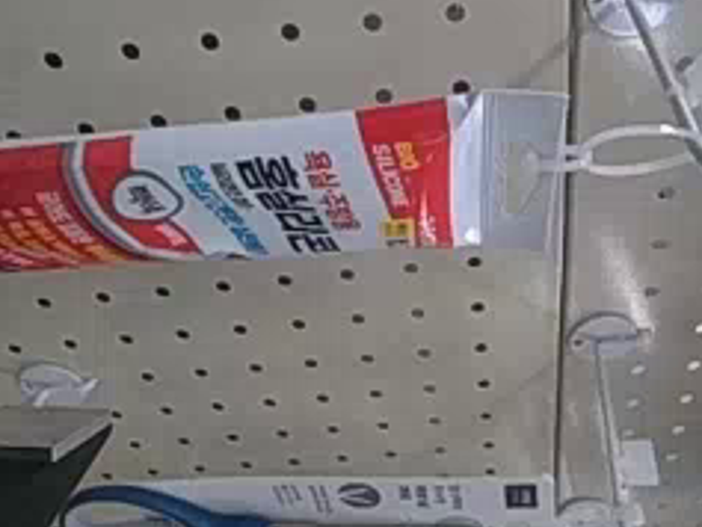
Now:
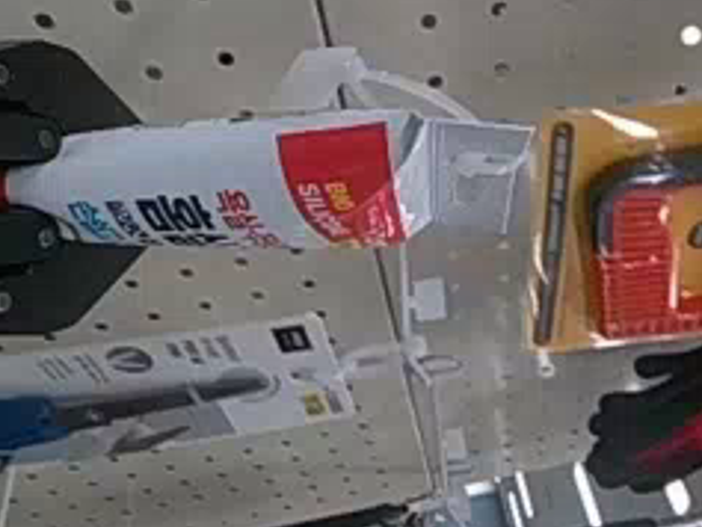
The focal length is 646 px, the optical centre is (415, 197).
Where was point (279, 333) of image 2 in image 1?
[511, 489]
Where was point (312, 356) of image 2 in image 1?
[534, 514]
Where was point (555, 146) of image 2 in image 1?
out of view
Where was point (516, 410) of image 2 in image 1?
out of view
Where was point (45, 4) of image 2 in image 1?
hidden
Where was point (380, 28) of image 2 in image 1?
[618, 194]
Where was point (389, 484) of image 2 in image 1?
out of view
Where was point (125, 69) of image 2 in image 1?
hidden
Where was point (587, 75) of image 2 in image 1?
out of view
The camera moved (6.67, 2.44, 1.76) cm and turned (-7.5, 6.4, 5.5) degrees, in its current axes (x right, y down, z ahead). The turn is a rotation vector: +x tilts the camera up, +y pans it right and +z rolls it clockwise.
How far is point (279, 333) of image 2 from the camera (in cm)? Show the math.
Same point in image 1: (511, 489)
Lens distortion: small
With the camera's turn undone = (511, 489) rotated by (7.5, -6.4, -5.5) degrees = (457, 383)
Disparity in x = 457 - 279 = 178 px
Pixels from centre = 457 - 415 = 42 px
Depth = (focal length · move right - pixels from centre · move ahead) / disparity = (646 · 6.67 - 42 · 1.76) / 178 = (4308.82 - 73.92) / 178 = 4234.9 / 178 = 23.8 cm
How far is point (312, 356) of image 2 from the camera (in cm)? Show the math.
Same point in image 1: (534, 514)
Lens distortion: small
With the camera's turn undone = (534, 514) rotated by (7.5, -6.4, -5.5) degrees = (480, 402)
Disparity in x = 480 - 312 = 168 px
Pixels from centre = 480 - 415 = 65 px
Depth = (focal length · move right - pixels from centre · move ahead) / disparity = (646 · 6.67 - 65 · 1.76) / 168 = (4308.82 - 114.4) / 168 = 4194.42 / 168 = 25.0 cm
